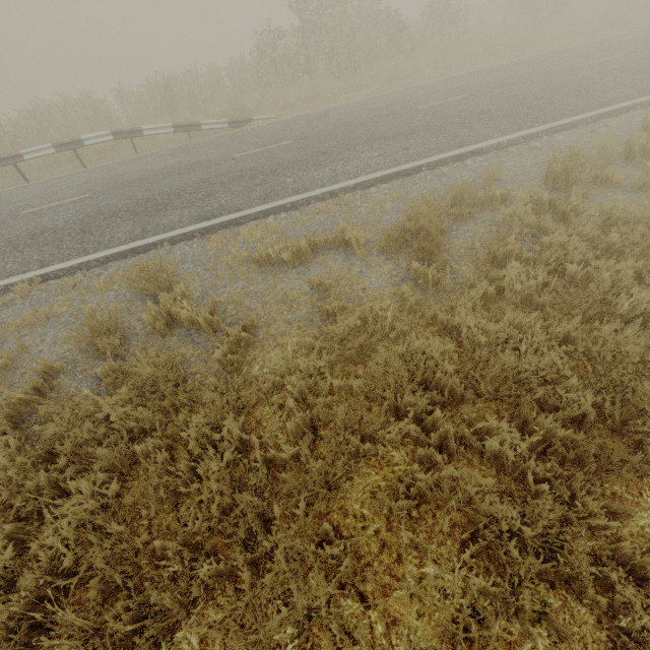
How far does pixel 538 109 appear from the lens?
8.56 m

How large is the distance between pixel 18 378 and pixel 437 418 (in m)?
5.56

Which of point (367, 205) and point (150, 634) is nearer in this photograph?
point (150, 634)

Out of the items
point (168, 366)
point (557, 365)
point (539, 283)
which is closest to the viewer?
point (557, 365)

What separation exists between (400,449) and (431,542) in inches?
31.7

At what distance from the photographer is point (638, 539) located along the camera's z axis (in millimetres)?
2504

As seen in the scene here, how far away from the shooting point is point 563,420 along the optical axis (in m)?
3.22

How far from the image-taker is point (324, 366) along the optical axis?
3979 mm

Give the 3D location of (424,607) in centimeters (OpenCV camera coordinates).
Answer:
(73, 210, 241)

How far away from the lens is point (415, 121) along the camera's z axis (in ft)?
30.2

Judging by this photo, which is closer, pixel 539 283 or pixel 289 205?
pixel 539 283

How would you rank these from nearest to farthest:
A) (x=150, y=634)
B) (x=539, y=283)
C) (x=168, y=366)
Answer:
(x=150, y=634)
(x=168, y=366)
(x=539, y=283)

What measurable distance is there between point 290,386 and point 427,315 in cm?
209

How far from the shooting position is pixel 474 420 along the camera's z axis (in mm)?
3291

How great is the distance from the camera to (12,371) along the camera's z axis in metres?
4.68

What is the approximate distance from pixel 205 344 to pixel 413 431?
2.97 metres

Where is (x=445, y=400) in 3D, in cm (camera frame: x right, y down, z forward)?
(124, 78, 336)

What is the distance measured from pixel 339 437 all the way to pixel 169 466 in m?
1.68

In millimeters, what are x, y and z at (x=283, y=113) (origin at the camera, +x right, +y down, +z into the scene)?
(-1722, -8867, 13609)

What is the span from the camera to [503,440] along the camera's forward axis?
9.46ft

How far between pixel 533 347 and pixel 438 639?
272 cm

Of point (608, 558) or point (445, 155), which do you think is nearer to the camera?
point (608, 558)

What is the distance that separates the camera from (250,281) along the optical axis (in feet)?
17.6
